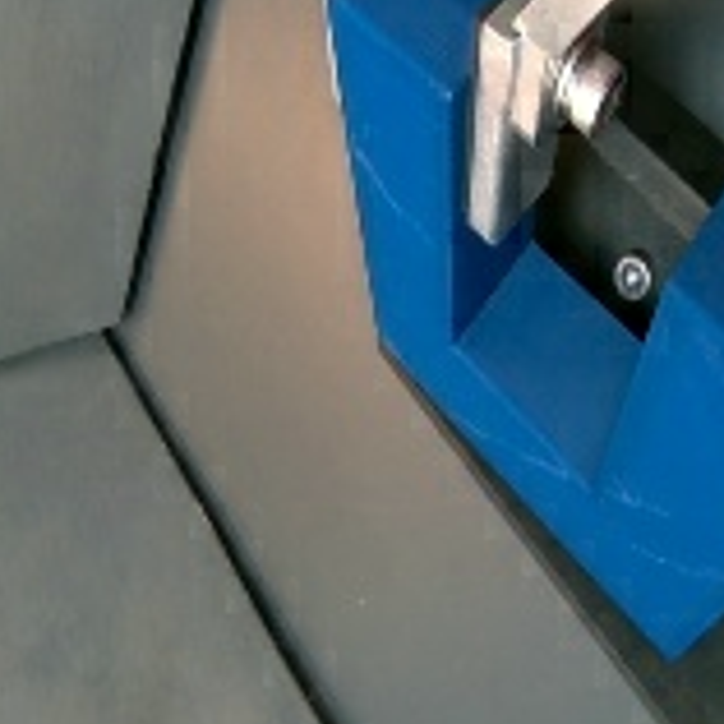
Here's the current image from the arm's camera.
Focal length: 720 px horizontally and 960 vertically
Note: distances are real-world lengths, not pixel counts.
distance pixel (624, 712) to pixel (66, 242) = 28.1 cm
pixel (269, 398) distance from viewpoint = 31.1 cm
distance from pixel (269, 398) to pixel (80, 343) = 13.4 cm
lens-to-pixel (712, 440) distance = 11.1 cm
spatial distance pixel (712, 440) to pixel (136, 426) = 30.5 cm
